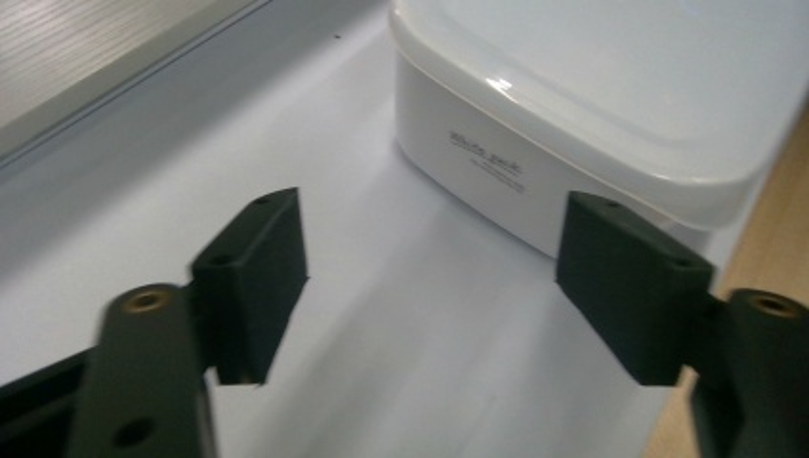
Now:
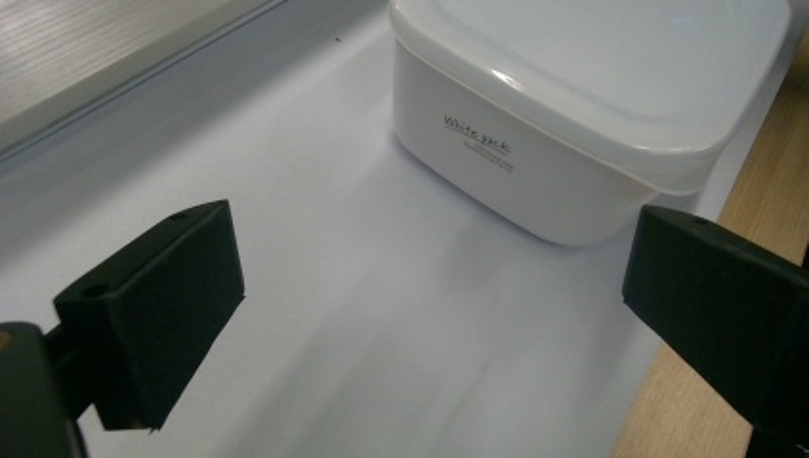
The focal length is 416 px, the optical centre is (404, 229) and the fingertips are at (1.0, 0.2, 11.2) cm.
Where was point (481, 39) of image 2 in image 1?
[489, 50]
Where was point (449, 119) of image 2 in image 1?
[455, 135]
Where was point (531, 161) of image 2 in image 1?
[542, 183]
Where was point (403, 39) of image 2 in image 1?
[404, 50]
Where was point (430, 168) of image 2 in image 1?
[436, 180]
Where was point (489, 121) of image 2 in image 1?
[497, 140]
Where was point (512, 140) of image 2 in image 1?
[522, 161]
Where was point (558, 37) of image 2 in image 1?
[573, 45]
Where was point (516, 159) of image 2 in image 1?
[526, 180]
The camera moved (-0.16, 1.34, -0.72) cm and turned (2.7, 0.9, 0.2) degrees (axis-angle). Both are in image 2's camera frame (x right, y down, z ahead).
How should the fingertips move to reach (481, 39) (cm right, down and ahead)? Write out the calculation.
Match in image 1: (489, 50)
Lens distortion: small
Corrected for the turn = (489, 50) rotated by (-2.7, -0.9, -0.2) degrees = (480, 73)
Parallax in y = 73 − 39 = 34 px
Pixels from centre = 73 − 229 = -156 px
Depth = (focal length × move down − pixels from centre × move ahead) ÷ parallax = (416 × 1.34 − (-156) × (-0.72)) ÷ 34 = (557.44 − 112.32) ÷ 34 = 445.12 ÷ 34 = 13.1 cm
Right of the camera = (x − centre x) × depth ÷ focal length = (481 − 404) × 13.1 ÷ 416 = 2.4 cm
Down from the camera = (y − centre y) × depth ÷ focal length = (39 − 229) × 13.1 ÷ 416 = -6.0 cm
From the fingertips = (right, down, depth) − fingertips = (2.4, -6.0, 13.1) − (1.0, 0.2, 11.2) = (1.4, -6.2, 1.9) cm
If I closed now, would that point be between the fingertips? no
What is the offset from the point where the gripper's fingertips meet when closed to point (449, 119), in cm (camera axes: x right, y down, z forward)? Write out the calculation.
Match in image 1: (455, 135)
Lens distortion: small
Corrected for the turn = (455, 135) rotated by (-2.7, -0.9, -0.2) degrees = (448, 155)
Parallax in y = 155 − 119 = 36 px
Pixels from centre = 155 − 229 = -74 px
Depth = (focal length × move down − pixels from centre × move ahead) ÷ parallax = (416 × 1.34 − (-74) × (-0.72)) ÷ 36 = (557.44 − 53.28) ÷ 36 = 504.16 ÷ 36 = 14.0 cm
Right of the camera = (x − centre x) × depth ÷ focal length = (449 − 404) × 14.0 ÷ 416 = 1.5 cm
Down from the camera = (y − centre y) × depth ÷ focal length = (119 − 229) × 14.0 ÷ 416 = -3.7 cm
From the fingertips = (right, down, depth) − fingertips = (1.5, -3.7, 14.0) − (1.0, 0.2, 11.2) = (0.5, -3.9, 2.8) cm
If I closed now, would that point be between the fingertips? no
